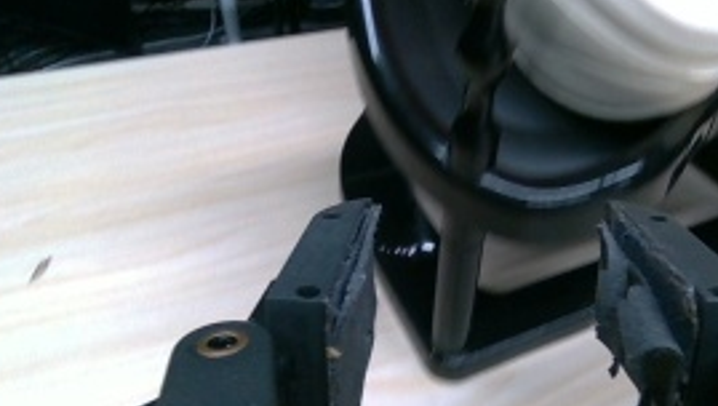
i need the depth for pixel 380,84
Answer in centimetres.
19.9 centimeters.
Farther one, pixel 76,300 or pixel 657,404?
Pixel 76,300.
How far into the scene is pixel 36,44, counting from the camera in centimetres?
180.2 centimeters.
What's the z-distance of pixel 30,287 from the camera in centimetres?
30.4 centimeters.
Tell me how far it is between pixel 540,353 and pixel 65,20. Answer in centimetres.
178.6 centimeters.
